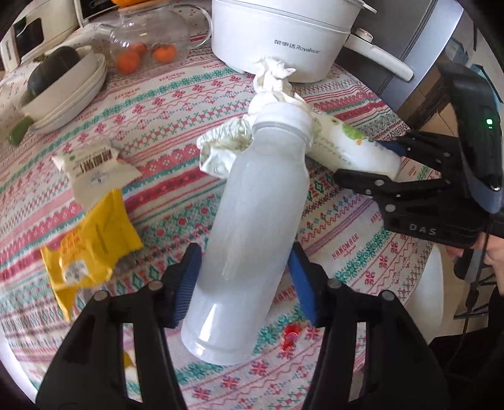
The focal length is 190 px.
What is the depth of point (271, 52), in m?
0.19
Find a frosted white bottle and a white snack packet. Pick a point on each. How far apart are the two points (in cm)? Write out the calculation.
Frosted white bottle: at (254, 229), depth ~ 9.0 cm
White snack packet: at (93, 168), depth ~ 13.2 cm
Gap in the image plane ~ 14.3 cm
Depth gap = 13.2 - 9.0 = 4.2 cm
Straight-line distance = sqrt(gap in the image plane**2 + depth gap**2) = sqrt(14.3**2 + 4.2**2) = 14.9 cm
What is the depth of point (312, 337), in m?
0.13
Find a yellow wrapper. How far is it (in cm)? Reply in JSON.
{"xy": [88, 255], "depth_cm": 9.5}
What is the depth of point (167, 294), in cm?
6.9
